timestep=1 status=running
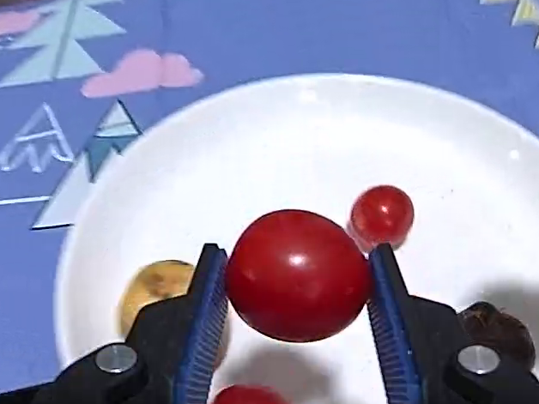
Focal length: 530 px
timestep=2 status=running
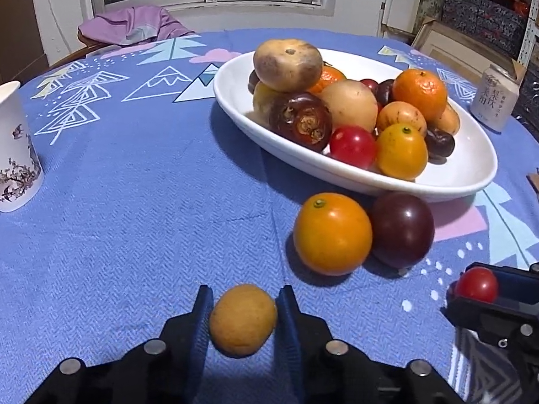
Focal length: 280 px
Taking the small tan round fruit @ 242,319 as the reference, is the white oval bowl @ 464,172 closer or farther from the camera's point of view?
farther
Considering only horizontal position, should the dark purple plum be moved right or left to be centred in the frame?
left
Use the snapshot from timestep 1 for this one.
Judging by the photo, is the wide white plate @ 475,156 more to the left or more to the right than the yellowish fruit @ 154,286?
right
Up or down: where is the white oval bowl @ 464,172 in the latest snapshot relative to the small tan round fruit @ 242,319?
up
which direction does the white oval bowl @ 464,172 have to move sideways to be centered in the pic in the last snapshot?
left
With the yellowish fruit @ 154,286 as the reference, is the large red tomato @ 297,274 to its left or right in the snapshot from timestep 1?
right
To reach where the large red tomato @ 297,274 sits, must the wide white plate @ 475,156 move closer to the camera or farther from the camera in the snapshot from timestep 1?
closer
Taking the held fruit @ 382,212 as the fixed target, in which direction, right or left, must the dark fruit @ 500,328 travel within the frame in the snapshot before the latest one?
left
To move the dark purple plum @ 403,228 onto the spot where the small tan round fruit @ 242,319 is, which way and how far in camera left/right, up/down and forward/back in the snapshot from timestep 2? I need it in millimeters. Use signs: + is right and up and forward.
(-75, -34, -16)
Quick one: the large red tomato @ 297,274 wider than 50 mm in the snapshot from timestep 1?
No
